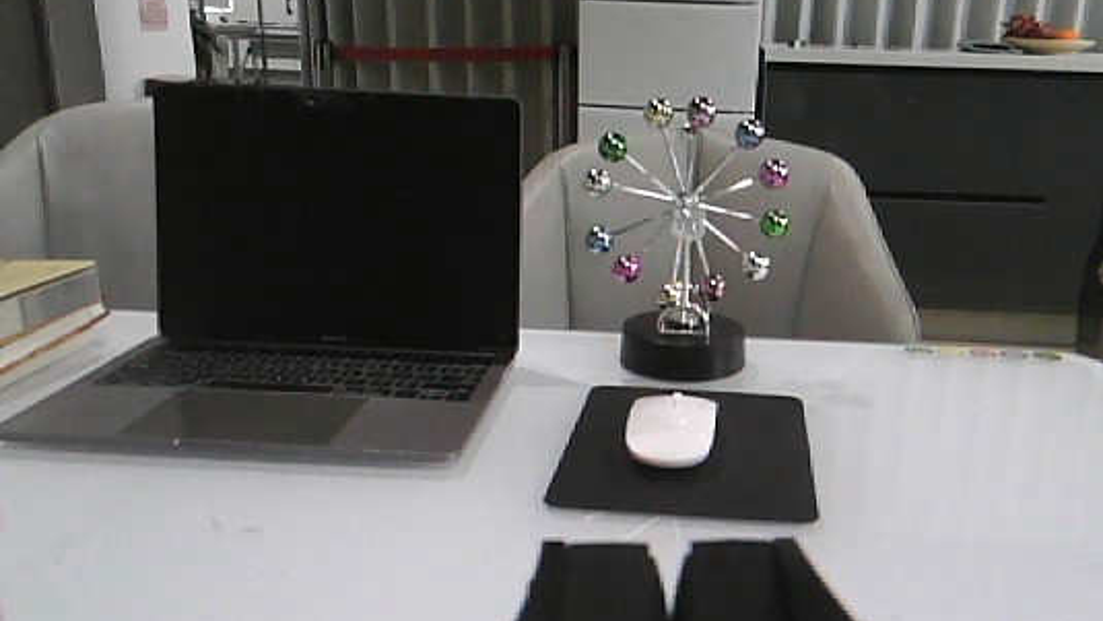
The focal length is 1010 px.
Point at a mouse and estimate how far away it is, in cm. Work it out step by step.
Location: (671, 428)
Endpoints: (625, 430), (714, 430)
Apparent size = 714 − 625 = 89 px
Physical size ≈ 5.8 cm
Distance = focal length × physical size ÷ apparent size = 1010 × 5.8 ÷ 89 = 65.8 cm
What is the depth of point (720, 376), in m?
0.822
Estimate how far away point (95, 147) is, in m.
1.196
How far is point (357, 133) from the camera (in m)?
0.813
